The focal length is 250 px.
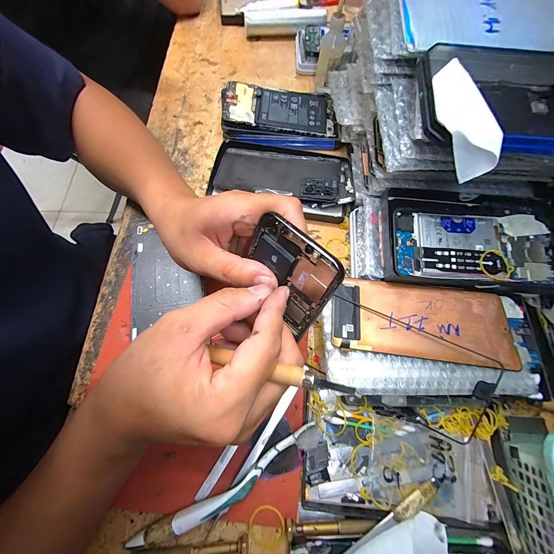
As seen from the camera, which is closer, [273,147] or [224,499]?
[224,499]

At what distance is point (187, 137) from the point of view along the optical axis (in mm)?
358

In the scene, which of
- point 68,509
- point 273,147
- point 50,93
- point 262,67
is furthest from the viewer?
point 262,67

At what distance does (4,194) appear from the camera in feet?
0.763

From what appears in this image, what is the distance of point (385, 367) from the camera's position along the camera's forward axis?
8.54 inches

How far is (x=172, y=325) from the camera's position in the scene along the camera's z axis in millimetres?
143

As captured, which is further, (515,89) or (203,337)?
(515,89)

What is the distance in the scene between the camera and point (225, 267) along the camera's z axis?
18.2 centimetres

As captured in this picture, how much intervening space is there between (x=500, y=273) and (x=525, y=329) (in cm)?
5.5

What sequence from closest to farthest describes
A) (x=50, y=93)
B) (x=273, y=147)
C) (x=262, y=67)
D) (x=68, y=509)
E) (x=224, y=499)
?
(x=68, y=509)
(x=224, y=499)
(x=50, y=93)
(x=273, y=147)
(x=262, y=67)

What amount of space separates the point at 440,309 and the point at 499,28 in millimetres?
249

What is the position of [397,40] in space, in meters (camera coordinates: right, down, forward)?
(0.108, -0.212, 0.225)

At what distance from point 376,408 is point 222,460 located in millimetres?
146

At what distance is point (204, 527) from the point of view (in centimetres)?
20.7

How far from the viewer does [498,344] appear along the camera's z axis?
0.718 ft

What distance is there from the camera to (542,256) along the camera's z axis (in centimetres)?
24.7

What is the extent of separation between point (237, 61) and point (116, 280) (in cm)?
40.7

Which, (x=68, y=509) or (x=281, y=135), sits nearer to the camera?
(x=68, y=509)

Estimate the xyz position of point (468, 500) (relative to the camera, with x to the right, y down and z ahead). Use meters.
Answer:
(0.164, 0.191, 0.214)

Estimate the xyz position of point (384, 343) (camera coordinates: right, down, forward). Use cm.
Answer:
(9.6, 5.9, 22.3)

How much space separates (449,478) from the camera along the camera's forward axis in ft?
0.691

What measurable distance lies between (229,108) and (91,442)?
38.2cm

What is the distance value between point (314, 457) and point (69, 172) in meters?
1.274
